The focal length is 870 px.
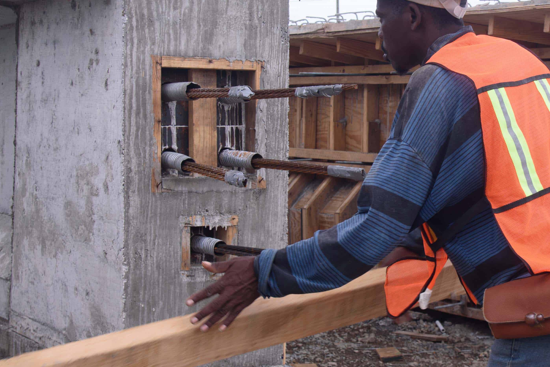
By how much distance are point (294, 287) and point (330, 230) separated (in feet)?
0.62

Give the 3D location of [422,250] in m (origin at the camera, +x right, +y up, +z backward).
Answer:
(0.48, -0.22, -2.80)

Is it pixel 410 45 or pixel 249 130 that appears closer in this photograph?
pixel 410 45

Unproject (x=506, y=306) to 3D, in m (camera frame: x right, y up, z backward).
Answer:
(0.63, -0.34, -2.34)

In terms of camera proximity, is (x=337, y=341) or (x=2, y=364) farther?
(x=337, y=341)

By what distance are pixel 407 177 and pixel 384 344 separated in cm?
546

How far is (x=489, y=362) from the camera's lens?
8.22 ft

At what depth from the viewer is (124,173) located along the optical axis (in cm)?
472

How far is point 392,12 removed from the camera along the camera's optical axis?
107 inches

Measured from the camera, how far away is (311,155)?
11.0m

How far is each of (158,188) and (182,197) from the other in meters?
0.16

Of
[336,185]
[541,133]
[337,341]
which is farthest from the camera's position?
[336,185]

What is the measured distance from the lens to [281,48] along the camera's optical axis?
5.09 metres

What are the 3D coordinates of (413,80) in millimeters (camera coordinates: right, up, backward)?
(389, 290, -2435)

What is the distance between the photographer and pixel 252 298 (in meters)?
2.52

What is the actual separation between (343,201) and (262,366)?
4697mm

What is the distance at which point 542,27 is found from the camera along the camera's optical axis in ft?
23.9

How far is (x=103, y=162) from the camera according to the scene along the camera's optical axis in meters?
4.91

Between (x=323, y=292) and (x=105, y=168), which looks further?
(x=105, y=168)

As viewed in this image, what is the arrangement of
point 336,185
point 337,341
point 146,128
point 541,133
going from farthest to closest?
1. point 336,185
2. point 337,341
3. point 146,128
4. point 541,133

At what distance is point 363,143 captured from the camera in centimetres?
1034

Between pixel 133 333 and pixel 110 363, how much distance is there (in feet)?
0.42

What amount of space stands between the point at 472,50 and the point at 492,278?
2.17ft
